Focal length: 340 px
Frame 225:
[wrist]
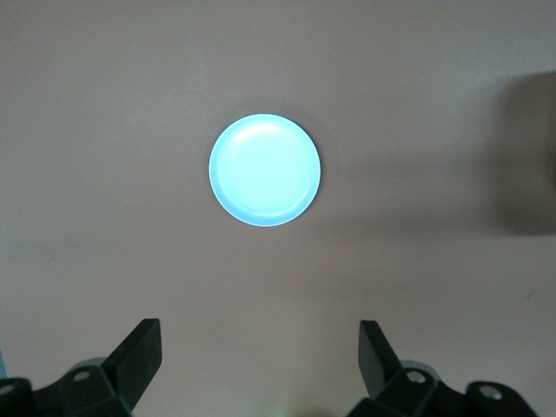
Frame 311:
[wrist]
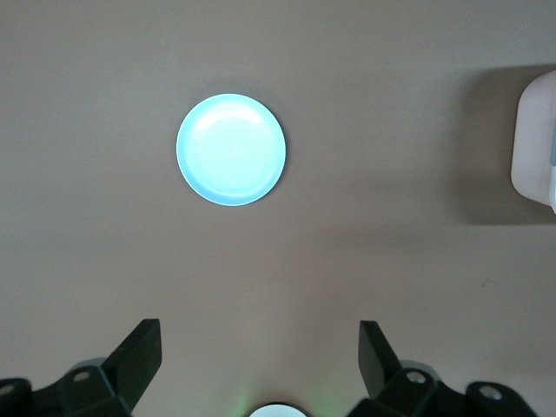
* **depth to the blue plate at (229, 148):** 0.578 meters
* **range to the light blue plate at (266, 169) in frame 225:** 0.570 meters
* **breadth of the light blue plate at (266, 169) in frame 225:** 0.187 meters
